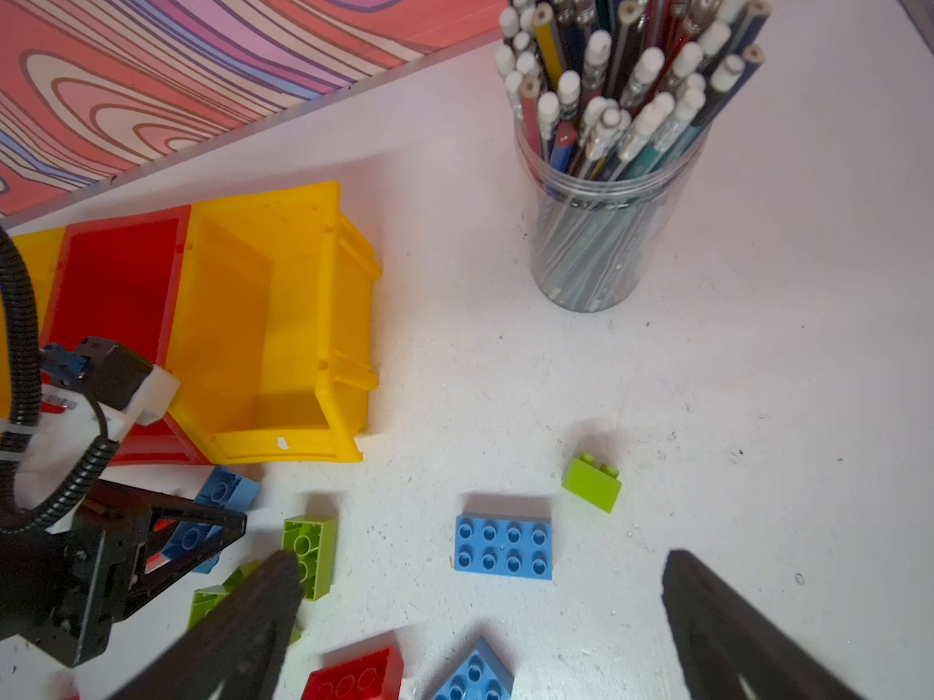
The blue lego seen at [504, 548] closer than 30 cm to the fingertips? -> Yep
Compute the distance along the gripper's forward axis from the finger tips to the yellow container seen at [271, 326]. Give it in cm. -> 26.0
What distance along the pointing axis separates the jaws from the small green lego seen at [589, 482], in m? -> 0.120
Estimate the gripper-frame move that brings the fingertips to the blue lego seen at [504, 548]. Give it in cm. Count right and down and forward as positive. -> [2.1, 13.7, 11.3]
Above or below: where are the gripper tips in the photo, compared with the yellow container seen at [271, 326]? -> Below
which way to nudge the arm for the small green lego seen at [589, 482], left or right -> right
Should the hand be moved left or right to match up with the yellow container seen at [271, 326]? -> left
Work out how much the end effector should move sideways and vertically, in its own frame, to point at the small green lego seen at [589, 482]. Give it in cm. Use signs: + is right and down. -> [7.3, 9.1]
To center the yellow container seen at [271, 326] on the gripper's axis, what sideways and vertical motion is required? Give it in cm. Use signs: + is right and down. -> [-17.7, 5.3]
